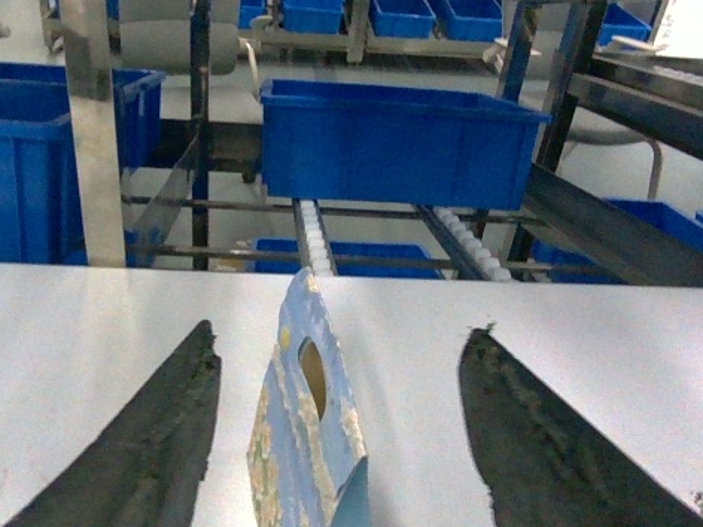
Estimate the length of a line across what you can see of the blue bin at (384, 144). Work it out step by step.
True size ≈ 44.6 cm
Endpoints: (262, 136), (530, 155)
Apparent size = sqrt((530 - 262)^2 + (155 - 136)^2) = 269 px
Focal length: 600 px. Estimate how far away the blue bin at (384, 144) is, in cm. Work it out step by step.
Depth = focal length * true size / apparent size = 600 * 44.6 / 269 = 99.5 cm
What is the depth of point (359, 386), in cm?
46.5
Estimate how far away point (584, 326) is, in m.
0.549
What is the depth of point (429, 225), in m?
1.012
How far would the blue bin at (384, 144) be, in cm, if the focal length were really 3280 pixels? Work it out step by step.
Depth = focal length * true size / apparent size = 3280 * 44.6 / 269 = 543.8 cm
